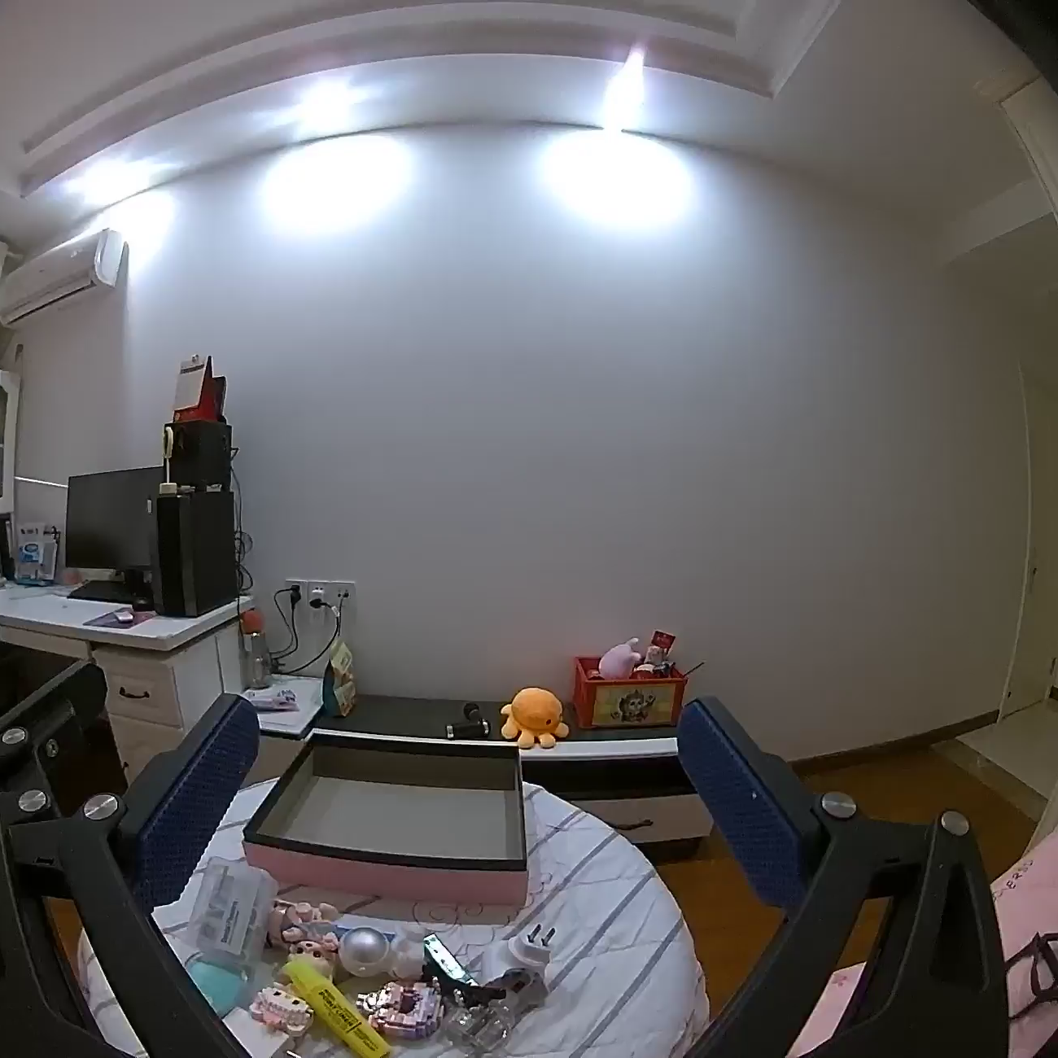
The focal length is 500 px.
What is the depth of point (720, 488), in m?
1.519
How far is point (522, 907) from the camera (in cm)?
38.7
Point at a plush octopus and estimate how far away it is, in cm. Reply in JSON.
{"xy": [535, 710], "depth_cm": 132.6}
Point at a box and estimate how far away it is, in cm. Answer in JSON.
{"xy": [373, 817], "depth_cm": 52.9}
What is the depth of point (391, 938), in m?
0.330
